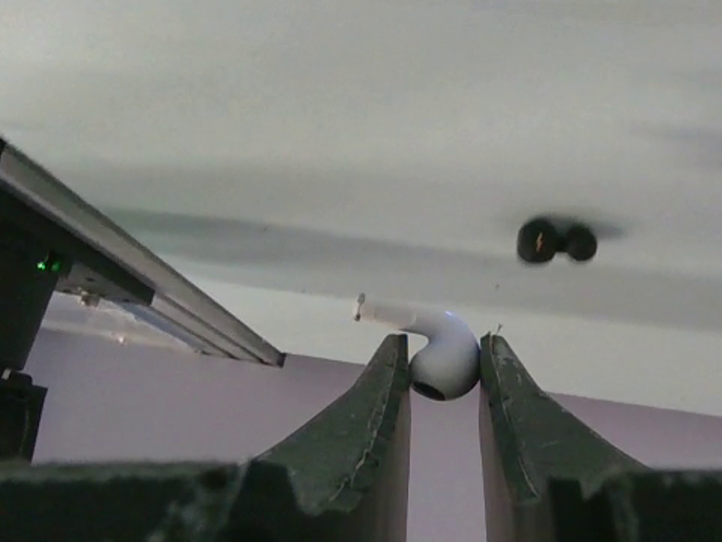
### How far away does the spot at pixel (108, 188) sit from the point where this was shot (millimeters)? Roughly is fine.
Looks like 281 millimeters.

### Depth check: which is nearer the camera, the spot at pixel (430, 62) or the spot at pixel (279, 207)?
The spot at pixel (430, 62) is the nearer one.

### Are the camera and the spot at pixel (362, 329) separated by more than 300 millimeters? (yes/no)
yes

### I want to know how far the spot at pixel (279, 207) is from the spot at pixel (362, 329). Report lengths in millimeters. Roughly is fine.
Looks like 186 millimeters.

